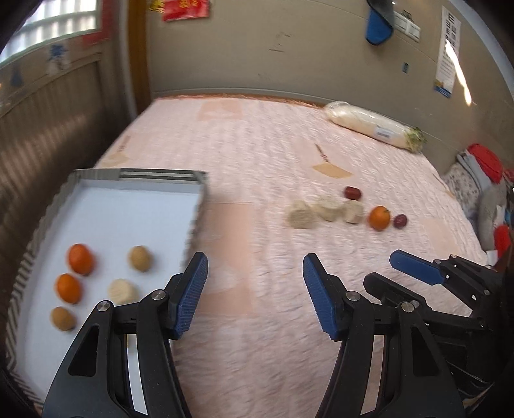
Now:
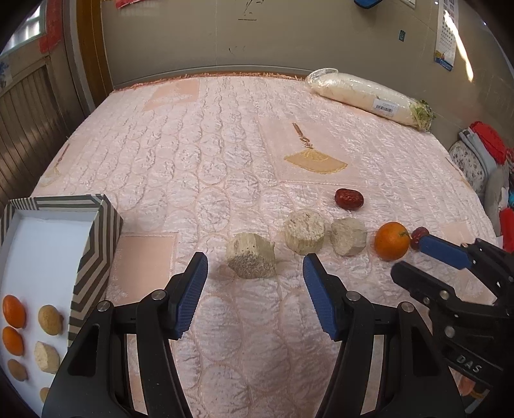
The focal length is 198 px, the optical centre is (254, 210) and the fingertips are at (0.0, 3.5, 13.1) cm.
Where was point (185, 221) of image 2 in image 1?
[255, 196]
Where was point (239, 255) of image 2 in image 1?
[296, 210]
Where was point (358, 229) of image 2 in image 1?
[359, 205]
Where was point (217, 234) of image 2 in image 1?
[276, 205]
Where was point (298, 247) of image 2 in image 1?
[324, 213]
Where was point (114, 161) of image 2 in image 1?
[185, 155]
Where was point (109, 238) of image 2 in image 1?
[206, 200]
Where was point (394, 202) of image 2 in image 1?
[383, 199]
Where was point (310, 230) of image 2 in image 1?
[331, 204]
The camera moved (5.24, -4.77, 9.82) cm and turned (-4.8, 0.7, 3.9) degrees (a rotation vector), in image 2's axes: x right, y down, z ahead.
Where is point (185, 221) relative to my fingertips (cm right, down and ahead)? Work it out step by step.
Match in image 1: (255, 196)
Lens distortion: small
With the camera's turn undone = (255, 196) rotated by (4.8, -0.7, -3.9) degrees = (251, 179)
Parallax in x = 251 − 185 = 66 px
Pixels from centre = 251 − 254 = -3 px
Depth = (focal length × move right − pixels from centre × move ahead) ÷ parallax = (198 × 5.24 − (-3) × 9.82) ÷ 66 = (1037.52 − (-29.46)) ÷ 66 = 1066.98 ÷ 66 = 16.2 cm
Right of the camera ≈ -5.9 cm
Down from the camera ≈ 0.9 cm
From the fingertips = (right, down, depth) − fingertips = (-5.9, 0.9, 16.2) − (0.0, 3.5, 13.1) = (-5.9, -2.6, 3.1) cm
Between the fingers? no
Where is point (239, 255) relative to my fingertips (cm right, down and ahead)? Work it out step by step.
Match in image 1: (296, 210)
Lens distortion: small
With the camera's turn undone = (296, 210) rotated by (4.8, -0.7, -3.9) degrees = (293, 191)
Parallax in y = 191 − 255 = -64 px
Pixels from centre = 191 − 210 = -19 px
Depth = (focal length × move down − pixels from centre × move ahead) ÷ parallax = (198 × (-4.77) − (-19) × 9.82) ÷ (-64) = (-944.46 − (-186.58)) ÷ (-64) = -757.88 ÷ (-64) = 11.8 cm
Right of the camera = (x − centre x) × depth ÷ focal length = (239 − 254) × 11.8 ÷ 198 = -0.9 cm
Down from the camera = (y − centre y) × depth ÷ focal length = (255 − 210) × 11.8 ÷ 198 = 2.7 cm
From the fingertips = (right, down, depth) − fingertips = (-0.9, 2.7, 11.8) − (0.0, 3.5, 13.1) = (-0.9, -0.8, -1.3) cm
Between the fingers? maybe
